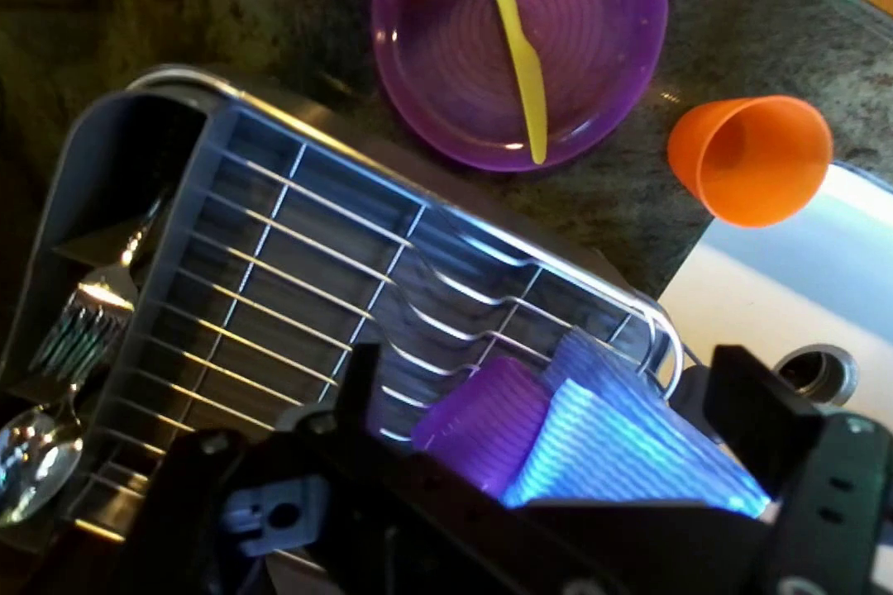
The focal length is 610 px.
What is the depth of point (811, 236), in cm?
67.3
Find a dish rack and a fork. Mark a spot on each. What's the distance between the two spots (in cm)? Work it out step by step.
Dish rack: at (334, 249), depth ≈ 41.7 cm
Fork: at (80, 340), depth ≈ 31.2 cm
Offset in the image plane ≈ 12.7 cm
Depth offset = 41.7 − 31.2 = 10.5 cm
Distance = √(offset in the image plane² + depth offset²) = √(12.7² + 10.5²) = 16.5 cm
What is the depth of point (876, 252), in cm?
68.2
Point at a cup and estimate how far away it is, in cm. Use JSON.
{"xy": [749, 145], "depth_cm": 41.9}
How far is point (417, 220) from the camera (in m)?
0.41
